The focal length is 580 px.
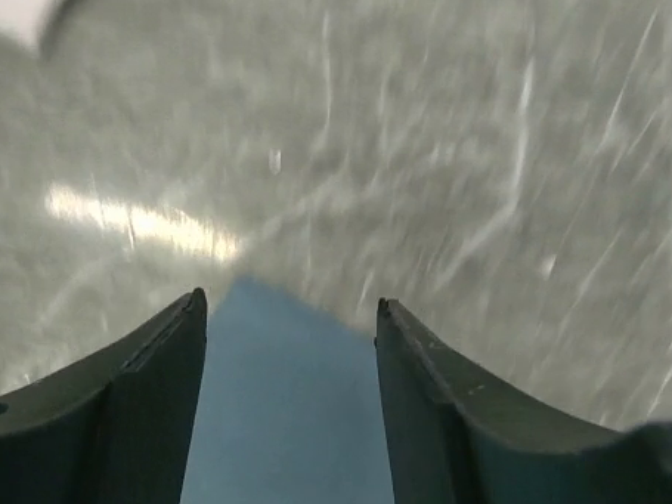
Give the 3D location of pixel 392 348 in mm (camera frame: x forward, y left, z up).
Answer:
(125, -12, -21)

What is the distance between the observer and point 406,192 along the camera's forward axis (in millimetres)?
344

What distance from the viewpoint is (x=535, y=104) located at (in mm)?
362

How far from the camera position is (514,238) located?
1.162ft

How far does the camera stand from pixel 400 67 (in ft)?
1.143

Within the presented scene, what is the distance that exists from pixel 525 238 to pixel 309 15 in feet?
0.613

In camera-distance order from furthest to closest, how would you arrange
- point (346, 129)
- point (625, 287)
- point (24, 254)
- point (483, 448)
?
point (625, 287)
point (346, 129)
point (24, 254)
point (483, 448)

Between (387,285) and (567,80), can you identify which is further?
(567,80)

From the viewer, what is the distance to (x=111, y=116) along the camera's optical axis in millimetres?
317

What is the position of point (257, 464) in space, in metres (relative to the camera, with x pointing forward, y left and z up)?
(0.319, 0.043, -0.117)

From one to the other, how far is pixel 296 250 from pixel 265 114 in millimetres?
81

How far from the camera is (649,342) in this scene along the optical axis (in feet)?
1.199

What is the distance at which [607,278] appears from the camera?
14.30 inches

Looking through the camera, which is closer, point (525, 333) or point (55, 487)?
point (55, 487)

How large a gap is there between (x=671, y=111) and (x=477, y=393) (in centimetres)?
37.0

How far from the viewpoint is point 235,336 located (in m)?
0.321

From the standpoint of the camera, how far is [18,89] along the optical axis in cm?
30.9

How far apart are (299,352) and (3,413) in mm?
257

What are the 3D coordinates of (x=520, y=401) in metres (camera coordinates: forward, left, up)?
(0.084, -0.026, -0.021)

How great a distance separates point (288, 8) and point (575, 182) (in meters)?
0.205

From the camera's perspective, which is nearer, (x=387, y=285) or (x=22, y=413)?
(x=22, y=413)

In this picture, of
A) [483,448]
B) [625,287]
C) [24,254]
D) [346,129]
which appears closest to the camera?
[483,448]

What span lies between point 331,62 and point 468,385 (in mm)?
285
